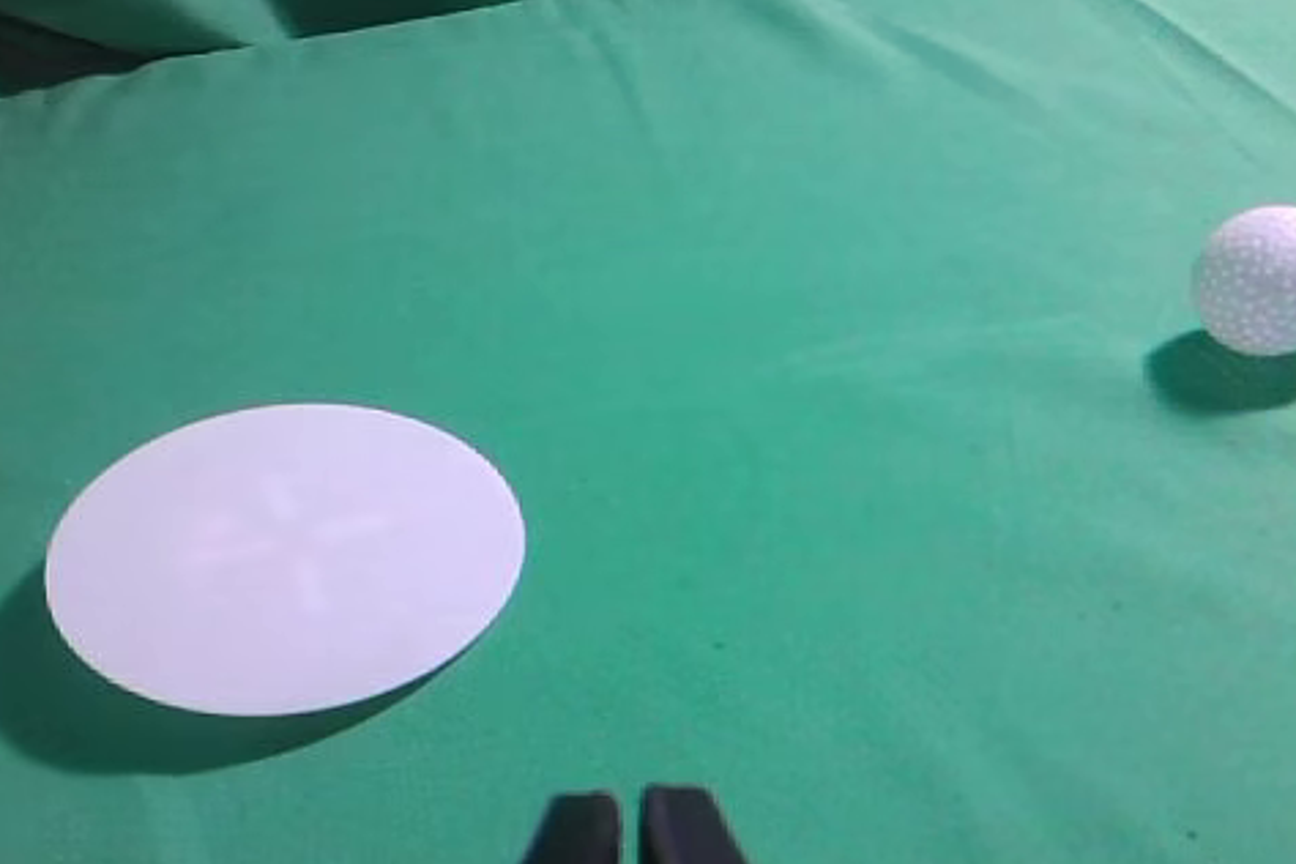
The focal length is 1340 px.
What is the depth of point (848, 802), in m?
0.274
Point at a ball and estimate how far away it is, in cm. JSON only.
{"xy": [1275, 272], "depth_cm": 34.4}
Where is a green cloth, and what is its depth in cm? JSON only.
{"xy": [1062, 665], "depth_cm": 29.6}
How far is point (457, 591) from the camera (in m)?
0.330
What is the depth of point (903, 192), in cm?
47.2
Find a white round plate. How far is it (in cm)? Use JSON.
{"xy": [302, 556], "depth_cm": 34.3}
